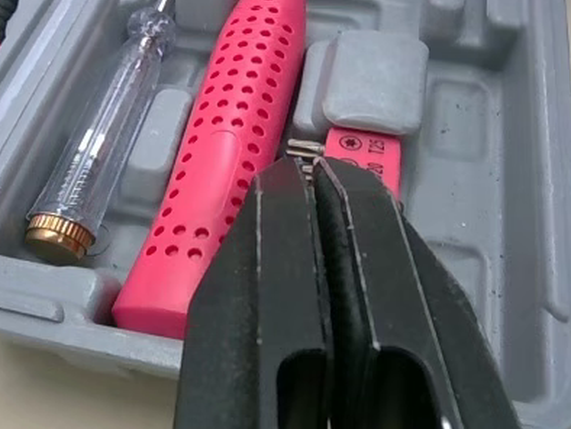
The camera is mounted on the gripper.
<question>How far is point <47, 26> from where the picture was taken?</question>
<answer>13.6 cm or so.</answer>
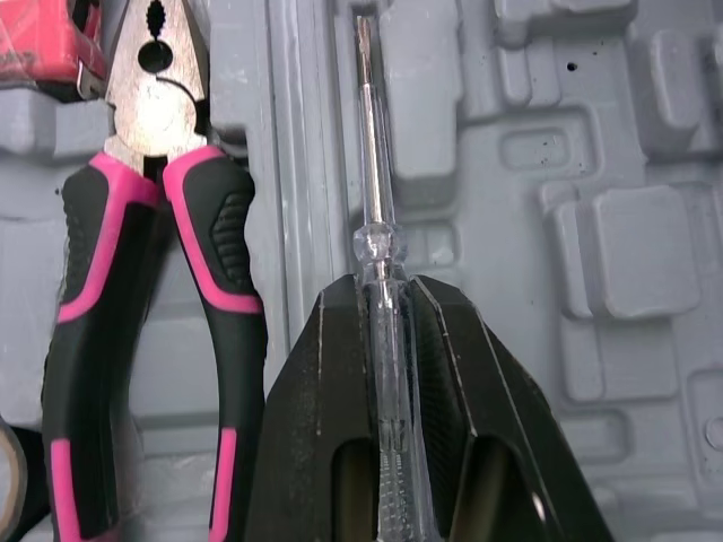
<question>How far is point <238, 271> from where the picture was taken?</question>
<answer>10.8 cm or so.</answer>
